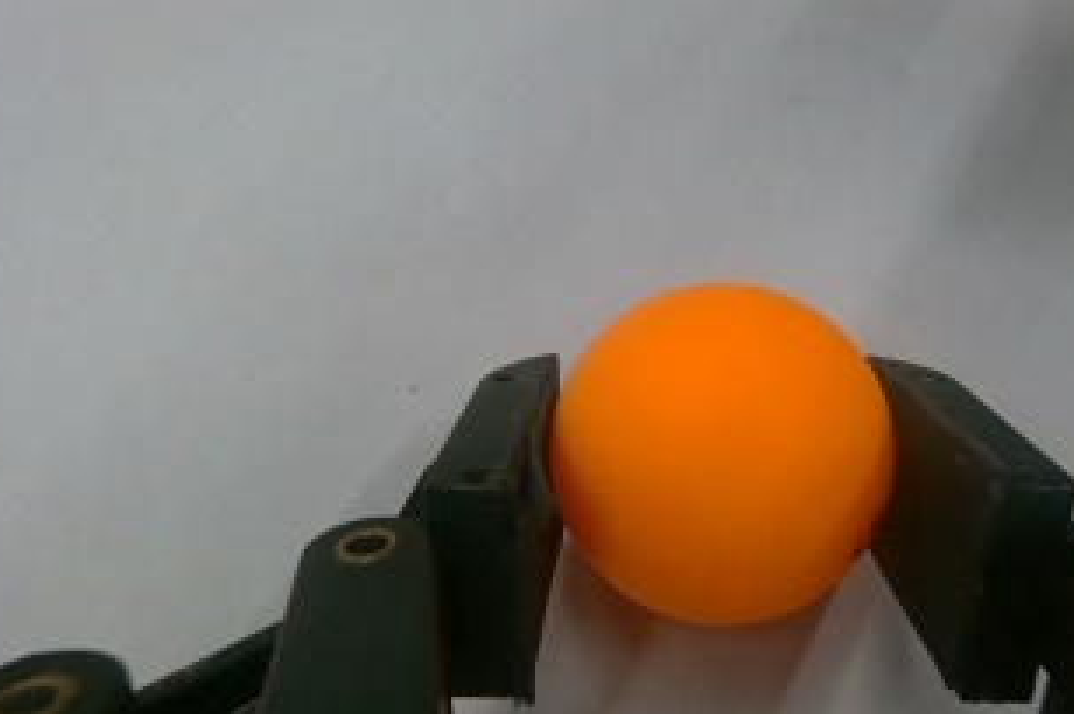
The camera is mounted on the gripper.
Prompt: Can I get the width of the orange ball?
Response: 3.2 cm

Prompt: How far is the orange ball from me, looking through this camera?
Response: 6.6 cm

